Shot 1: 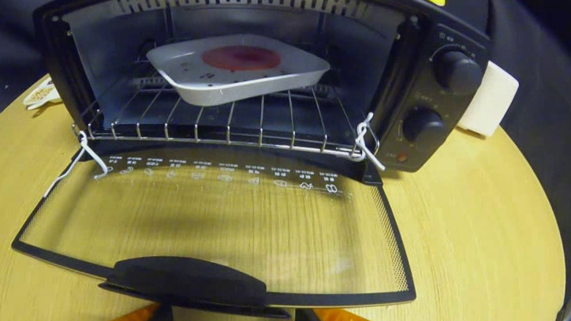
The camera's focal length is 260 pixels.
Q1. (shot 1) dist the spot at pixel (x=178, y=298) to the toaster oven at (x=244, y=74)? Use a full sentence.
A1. From the spot at pixel (x=178, y=298) to the toaster oven at (x=244, y=74) it is 7.9 in.

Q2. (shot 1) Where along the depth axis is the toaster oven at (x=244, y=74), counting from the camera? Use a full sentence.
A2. The range from the camera to the toaster oven at (x=244, y=74) is 8.4 in.

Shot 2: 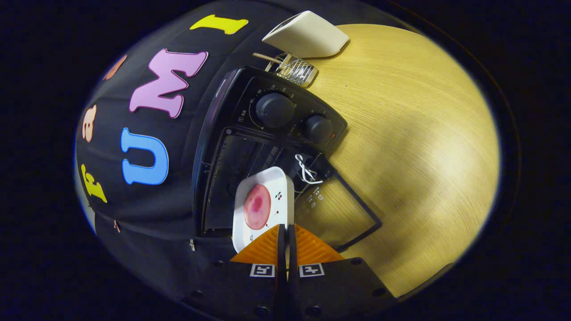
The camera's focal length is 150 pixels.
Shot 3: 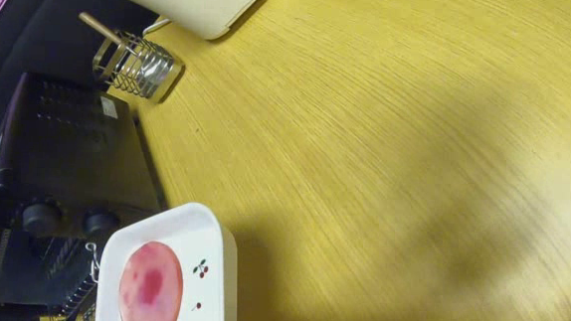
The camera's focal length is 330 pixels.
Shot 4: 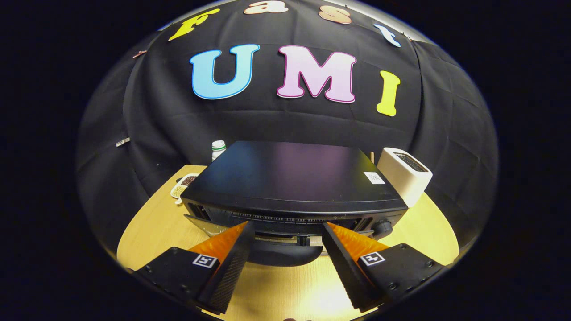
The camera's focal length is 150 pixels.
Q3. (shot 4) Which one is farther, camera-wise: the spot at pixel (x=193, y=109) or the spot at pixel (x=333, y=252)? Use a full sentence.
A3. Between the spot at pixel (x=193, y=109) and the spot at pixel (x=333, y=252), the greater distance from the camera belongs to the spot at pixel (x=193, y=109).

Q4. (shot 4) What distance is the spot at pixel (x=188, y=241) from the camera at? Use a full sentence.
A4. The spot at pixel (x=188, y=241) is at a depth of 9.8 in.

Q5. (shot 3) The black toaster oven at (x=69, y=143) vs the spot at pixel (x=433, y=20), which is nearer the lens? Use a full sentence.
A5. The nearer to the camera, of the black toaster oven at (x=69, y=143) and the spot at pixel (x=433, y=20), is the spot at pixel (x=433, y=20).

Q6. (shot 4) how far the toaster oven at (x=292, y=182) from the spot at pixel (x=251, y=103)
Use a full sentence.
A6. Measured in 3D, the distance from the toaster oven at (x=292, y=182) to the spot at pixel (x=251, y=103) is 20.5 in.

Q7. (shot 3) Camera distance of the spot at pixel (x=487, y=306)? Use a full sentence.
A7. The spot at pixel (x=487, y=306) has a depth from the camera of 6.0 in.

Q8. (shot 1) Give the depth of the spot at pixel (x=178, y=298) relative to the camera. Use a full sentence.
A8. In camera coordinates, the spot at pixel (x=178, y=298) has a depth of 4.1 in.

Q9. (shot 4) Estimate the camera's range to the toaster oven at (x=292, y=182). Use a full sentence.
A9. The toaster oven at (x=292, y=182) is at a depth of 8.0 in.

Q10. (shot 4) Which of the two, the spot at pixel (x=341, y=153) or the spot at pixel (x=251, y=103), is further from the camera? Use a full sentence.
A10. Of the spot at pixel (x=341, y=153) and the spot at pixel (x=251, y=103), the one sitting further away is the spot at pixel (x=251, y=103).

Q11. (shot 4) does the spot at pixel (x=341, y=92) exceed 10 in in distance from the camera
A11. yep

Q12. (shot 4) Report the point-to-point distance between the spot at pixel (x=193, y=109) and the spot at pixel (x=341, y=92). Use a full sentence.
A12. The direct distance between the spot at pixel (x=193, y=109) and the spot at pixel (x=341, y=92) works out to 27.4 in.

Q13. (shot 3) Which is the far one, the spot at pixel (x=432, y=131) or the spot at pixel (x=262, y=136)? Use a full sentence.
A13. Of the spot at pixel (x=432, y=131) and the spot at pixel (x=262, y=136), the camera is farther from the spot at pixel (x=262, y=136).

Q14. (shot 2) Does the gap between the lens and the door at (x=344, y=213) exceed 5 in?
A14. yep

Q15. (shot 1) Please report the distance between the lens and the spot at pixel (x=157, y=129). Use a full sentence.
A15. The spot at pixel (x=157, y=129) is at a depth of 7.1 in.

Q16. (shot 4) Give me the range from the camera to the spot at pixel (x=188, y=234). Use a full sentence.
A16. Relative to the camera, the spot at pixel (x=188, y=234) sits at a depth of 10.5 in.

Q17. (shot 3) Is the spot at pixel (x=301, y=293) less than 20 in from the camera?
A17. yep

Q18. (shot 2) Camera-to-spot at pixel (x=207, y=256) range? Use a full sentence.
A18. The estimated depth of the spot at pixel (x=207, y=256) from the camera is 23.5 in.

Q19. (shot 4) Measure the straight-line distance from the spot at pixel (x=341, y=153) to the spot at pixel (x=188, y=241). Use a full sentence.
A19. As the crow flies, the spot at pixel (x=341, y=153) to the spot at pixel (x=188, y=241) is 17.3 in.

